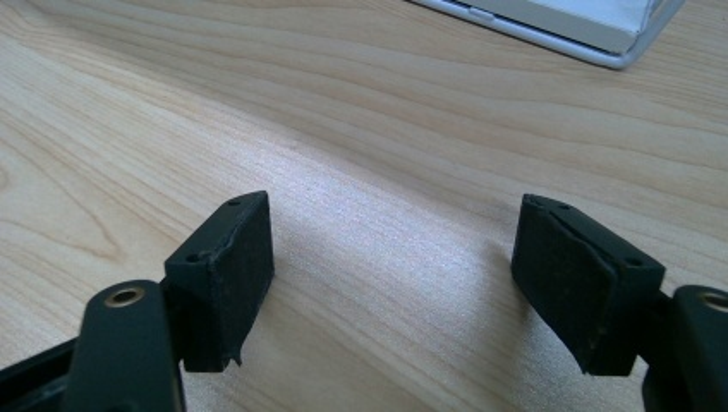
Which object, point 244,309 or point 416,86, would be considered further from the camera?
point 416,86

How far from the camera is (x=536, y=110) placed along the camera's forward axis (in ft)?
0.44

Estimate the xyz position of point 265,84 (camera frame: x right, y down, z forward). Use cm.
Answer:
(-3.7, -4.5, 13.9)

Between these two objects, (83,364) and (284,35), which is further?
(284,35)

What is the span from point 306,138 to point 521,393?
97 millimetres

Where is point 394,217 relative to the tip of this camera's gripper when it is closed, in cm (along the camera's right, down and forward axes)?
(0.0, -0.3, 0.1)

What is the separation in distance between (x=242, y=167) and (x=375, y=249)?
0.05 m

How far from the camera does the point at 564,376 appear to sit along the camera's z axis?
0.301ft

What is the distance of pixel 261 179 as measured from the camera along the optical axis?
0.12 metres

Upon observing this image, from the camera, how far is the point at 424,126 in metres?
0.13

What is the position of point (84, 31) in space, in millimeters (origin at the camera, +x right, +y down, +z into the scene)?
(-115, -72, 153)

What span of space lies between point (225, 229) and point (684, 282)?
12.2 centimetres

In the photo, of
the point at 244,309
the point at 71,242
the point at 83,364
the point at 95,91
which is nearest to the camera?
the point at 83,364

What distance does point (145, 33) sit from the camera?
0.502ft

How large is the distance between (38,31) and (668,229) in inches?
9.55

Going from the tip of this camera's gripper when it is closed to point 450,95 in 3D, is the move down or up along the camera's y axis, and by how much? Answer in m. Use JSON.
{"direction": "up", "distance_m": 0.047}

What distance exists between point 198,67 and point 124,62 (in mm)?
30

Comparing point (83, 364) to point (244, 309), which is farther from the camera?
point (244, 309)

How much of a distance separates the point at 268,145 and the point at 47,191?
2.77 inches

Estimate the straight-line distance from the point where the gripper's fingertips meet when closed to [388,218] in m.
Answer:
0.003

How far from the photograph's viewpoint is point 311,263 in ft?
0.35

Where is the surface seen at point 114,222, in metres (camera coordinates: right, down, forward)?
(-0.075, 0.005, 0.112)

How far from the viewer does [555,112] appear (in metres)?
0.13

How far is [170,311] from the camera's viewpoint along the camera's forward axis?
0.208 feet

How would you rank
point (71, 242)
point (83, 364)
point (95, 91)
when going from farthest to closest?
1. point (95, 91)
2. point (71, 242)
3. point (83, 364)

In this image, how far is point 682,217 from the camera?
11.4cm

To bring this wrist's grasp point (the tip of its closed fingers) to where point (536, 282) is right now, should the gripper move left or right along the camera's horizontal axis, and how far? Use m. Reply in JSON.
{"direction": "right", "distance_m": 0.029}
